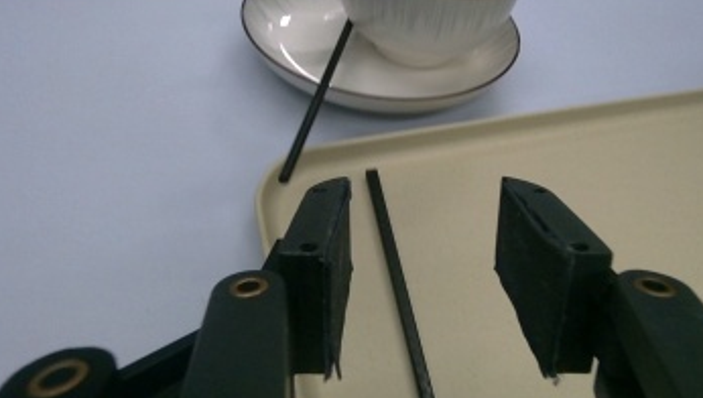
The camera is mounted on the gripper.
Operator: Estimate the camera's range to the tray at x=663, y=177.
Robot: 247mm
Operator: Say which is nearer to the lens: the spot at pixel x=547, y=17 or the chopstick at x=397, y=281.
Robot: The chopstick at x=397, y=281
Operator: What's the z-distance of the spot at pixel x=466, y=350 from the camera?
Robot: 175mm
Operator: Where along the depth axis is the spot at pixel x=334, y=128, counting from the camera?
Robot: 257mm
